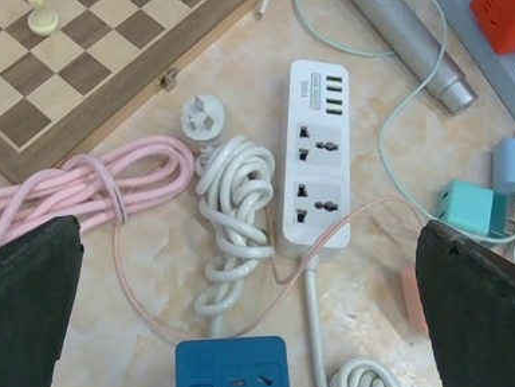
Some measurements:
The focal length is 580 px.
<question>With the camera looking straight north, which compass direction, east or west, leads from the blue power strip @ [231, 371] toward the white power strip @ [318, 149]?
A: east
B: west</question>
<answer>A</answer>
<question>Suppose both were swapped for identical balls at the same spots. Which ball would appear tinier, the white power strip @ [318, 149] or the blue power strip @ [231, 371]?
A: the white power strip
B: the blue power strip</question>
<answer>A</answer>
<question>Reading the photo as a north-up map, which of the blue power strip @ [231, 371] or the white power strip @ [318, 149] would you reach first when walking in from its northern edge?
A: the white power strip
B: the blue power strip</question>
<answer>A</answer>
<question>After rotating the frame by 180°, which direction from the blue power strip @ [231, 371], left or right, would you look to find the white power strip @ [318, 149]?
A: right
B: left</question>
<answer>B</answer>
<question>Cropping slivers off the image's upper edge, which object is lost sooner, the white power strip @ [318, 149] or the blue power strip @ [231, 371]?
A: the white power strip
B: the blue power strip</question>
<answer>A</answer>
